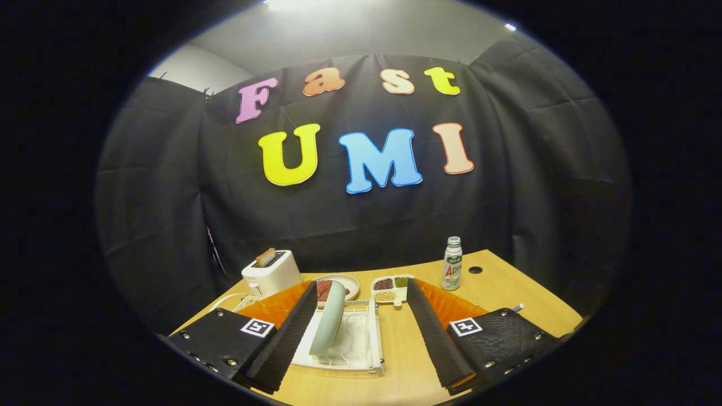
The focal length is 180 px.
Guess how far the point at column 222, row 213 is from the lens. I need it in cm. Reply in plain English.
The z-distance from the camera to the point at column 222, row 213 is 75.8 cm.
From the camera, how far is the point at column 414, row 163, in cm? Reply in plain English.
The distance from the camera to the point at column 414, row 163 is 80.4 cm.
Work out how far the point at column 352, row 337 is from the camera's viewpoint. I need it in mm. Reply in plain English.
The point at column 352, row 337 is at a depth of 339 mm.
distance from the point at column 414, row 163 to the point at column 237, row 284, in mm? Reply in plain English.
Between the point at column 414, row 163 and the point at column 237, row 284, the distance is 1018 mm.
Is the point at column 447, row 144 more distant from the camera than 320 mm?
Yes
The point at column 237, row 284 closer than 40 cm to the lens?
No
